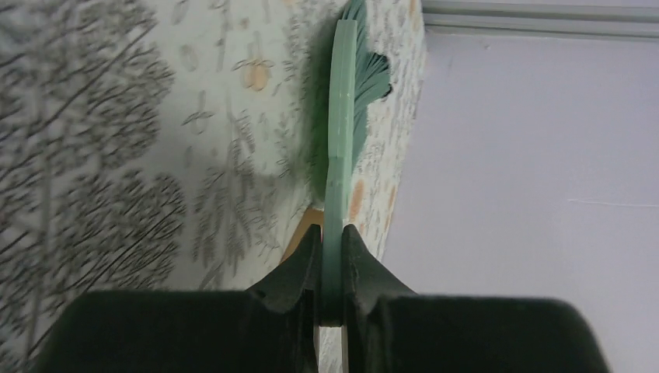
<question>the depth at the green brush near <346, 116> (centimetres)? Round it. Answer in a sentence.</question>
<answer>The camera is separated from the green brush near <346, 116> by 16 cm.</answer>
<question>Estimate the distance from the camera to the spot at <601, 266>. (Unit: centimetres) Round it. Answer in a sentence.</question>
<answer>From the viewpoint of this photo, the spot at <601, 266> is 44 cm away.</answer>
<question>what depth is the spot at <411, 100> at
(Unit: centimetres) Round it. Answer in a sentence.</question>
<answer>The camera sees the spot at <411, 100> at a depth of 48 cm.</answer>
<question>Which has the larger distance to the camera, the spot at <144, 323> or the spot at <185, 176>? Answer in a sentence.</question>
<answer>Of the spot at <144, 323> and the spot at <185, 176>, the more distant from the viewpoint is the spot at <185, 176>.</answer>
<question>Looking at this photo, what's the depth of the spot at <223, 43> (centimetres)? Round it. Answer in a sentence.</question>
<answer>The estimated depth of the spot at <223, 43> from the camera is 11 cm.</answer>
